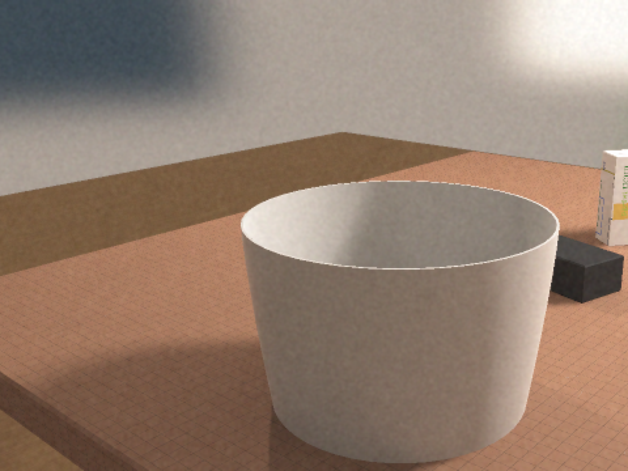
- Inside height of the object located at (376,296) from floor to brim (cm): 10.4 centimetres
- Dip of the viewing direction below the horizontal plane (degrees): 17 degrees
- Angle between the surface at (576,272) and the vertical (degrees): 1 degree
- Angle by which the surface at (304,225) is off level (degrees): 85 degrees
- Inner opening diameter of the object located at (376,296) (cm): 17.2 centimetres
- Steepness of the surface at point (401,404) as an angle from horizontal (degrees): 83 degrees
